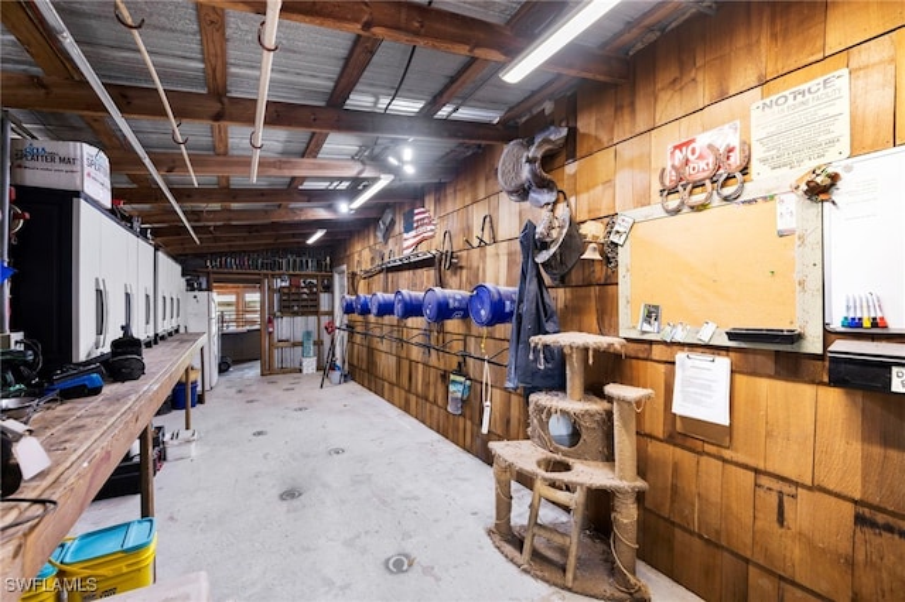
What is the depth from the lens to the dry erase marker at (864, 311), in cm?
151.2
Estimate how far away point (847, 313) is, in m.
1.562
